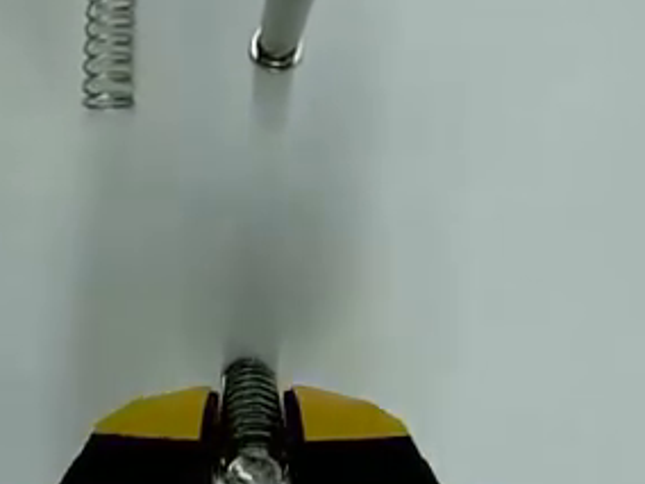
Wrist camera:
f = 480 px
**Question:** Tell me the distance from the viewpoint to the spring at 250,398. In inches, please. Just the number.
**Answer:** 4.8

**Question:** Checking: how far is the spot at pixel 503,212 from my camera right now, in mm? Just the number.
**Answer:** 154

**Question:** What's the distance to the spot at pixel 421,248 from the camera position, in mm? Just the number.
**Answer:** 148

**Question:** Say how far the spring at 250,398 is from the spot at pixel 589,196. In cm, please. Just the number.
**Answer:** 13.7

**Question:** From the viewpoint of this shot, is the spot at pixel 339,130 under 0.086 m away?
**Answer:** No

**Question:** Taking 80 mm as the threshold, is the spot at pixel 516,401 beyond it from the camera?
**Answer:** Yes

